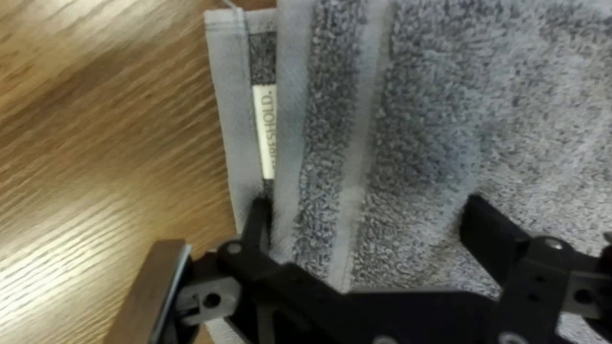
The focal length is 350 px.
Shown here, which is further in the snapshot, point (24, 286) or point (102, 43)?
point (24, 286)

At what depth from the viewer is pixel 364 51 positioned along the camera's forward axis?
13.5 cm

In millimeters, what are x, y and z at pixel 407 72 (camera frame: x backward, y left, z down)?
(-138, -39, -40)

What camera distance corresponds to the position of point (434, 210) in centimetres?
16.2

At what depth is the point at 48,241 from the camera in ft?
0.592

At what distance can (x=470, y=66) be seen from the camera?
5.48 inches

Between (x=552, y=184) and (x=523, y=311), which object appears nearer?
(x=523, y=311)

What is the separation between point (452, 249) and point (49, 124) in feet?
0.640

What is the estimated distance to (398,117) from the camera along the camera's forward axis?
14.5 centimetres

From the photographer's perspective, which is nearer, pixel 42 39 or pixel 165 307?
pixel 165 307

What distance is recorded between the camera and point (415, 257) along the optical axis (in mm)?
173

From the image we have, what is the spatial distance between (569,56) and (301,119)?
111mm

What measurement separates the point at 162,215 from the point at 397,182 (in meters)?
0.117

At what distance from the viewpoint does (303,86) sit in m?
0.139

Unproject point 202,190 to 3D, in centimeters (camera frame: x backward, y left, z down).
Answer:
(-17.3, 5.2, 0.8)

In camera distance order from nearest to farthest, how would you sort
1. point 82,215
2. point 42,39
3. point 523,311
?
point 523,311 < point 42,39 < point 82,215

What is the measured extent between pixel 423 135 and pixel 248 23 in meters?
0.085

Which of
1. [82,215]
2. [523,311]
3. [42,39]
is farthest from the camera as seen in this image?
[82,215]

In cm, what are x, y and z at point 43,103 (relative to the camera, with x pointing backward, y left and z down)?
(-15.2, 11.4, -3.0)

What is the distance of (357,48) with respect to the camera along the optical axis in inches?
5.27

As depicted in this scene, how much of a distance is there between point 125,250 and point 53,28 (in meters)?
0.111

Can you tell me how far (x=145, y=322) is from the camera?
0.081m

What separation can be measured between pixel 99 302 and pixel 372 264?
0.158 meters
